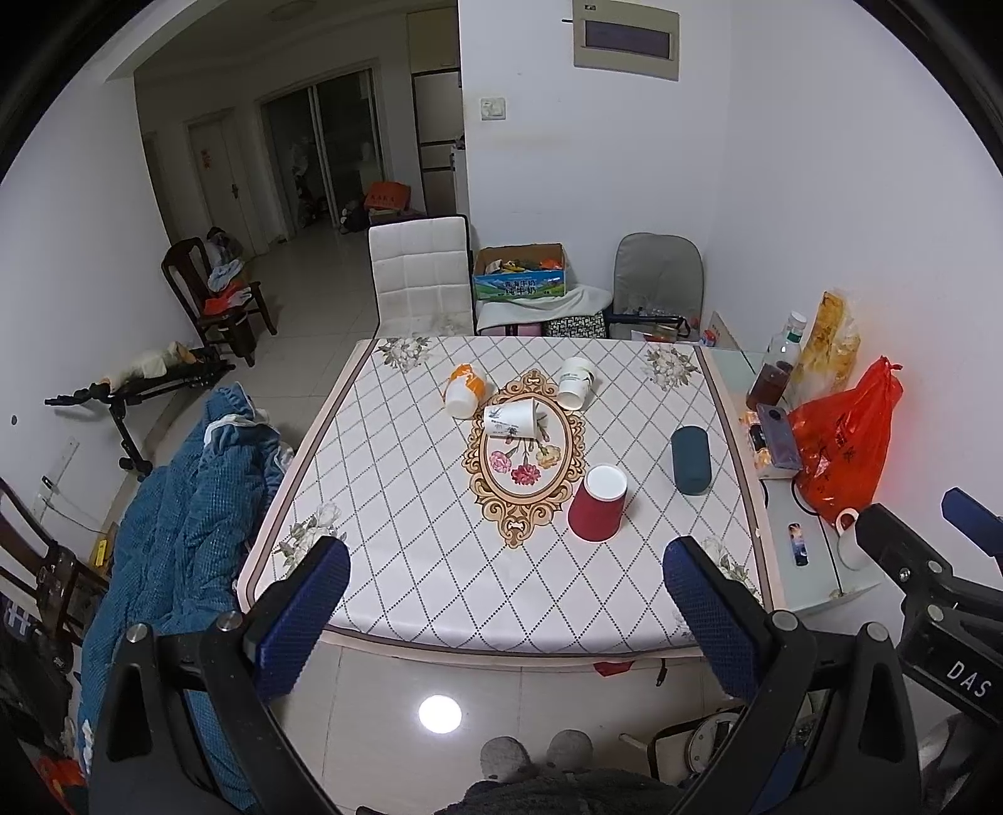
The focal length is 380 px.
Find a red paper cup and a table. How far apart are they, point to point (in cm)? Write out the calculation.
Red paper cup: pixel (598, 511), depth ≈ 51.4 cm
Table: pixel (408, 513), depth ≈ 60.9 cm
Offset in the image plane ≈ 29.0 cm
Depth offset = 60.9 - 51.4 = 9.5 cm
Distance = √(offset in the image plane² + depth offset²) = √(29.0² + 9.5²) = 30.5 cm
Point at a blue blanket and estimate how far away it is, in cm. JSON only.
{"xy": [182, 520], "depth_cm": 89.9}
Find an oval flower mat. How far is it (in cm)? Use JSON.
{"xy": [525, 461], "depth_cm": 67.8}
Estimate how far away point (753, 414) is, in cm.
66.0
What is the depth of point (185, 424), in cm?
177.5
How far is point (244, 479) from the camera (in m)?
0.939
